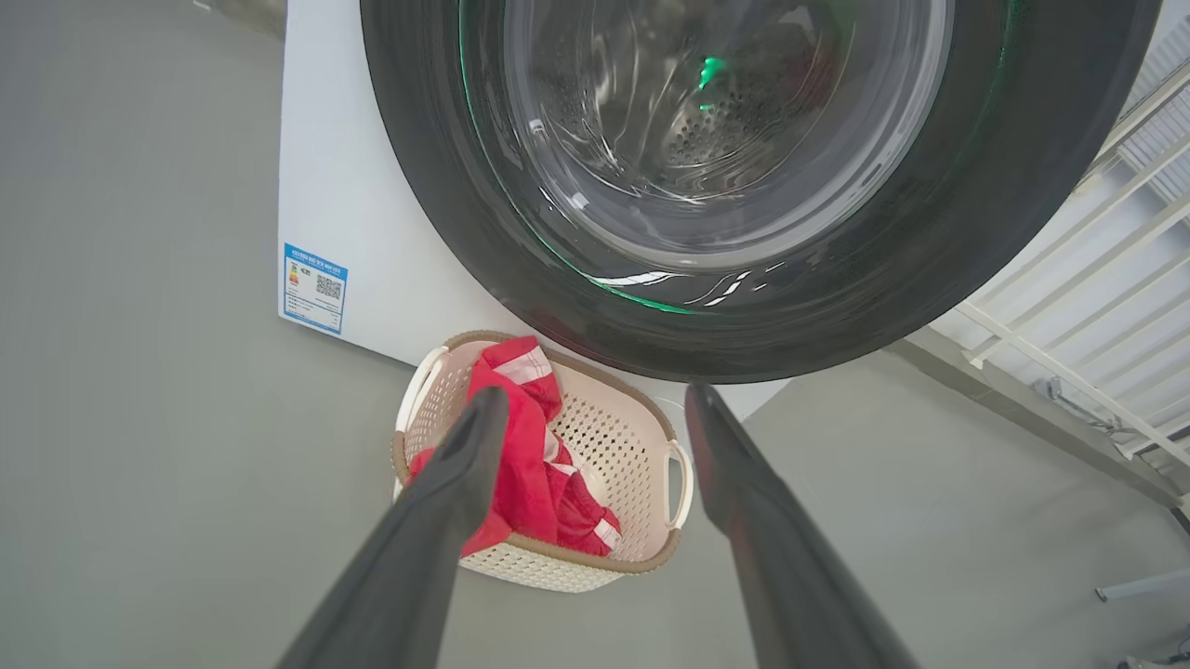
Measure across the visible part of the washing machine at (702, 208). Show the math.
Real size ≈ 65.9 cm
Endpoints: (279, 208), (1056, 208)
Size in the image = 1056 - 279 = 777 px
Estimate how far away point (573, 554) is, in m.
0.393
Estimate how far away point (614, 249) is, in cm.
43.3
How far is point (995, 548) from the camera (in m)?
1.031
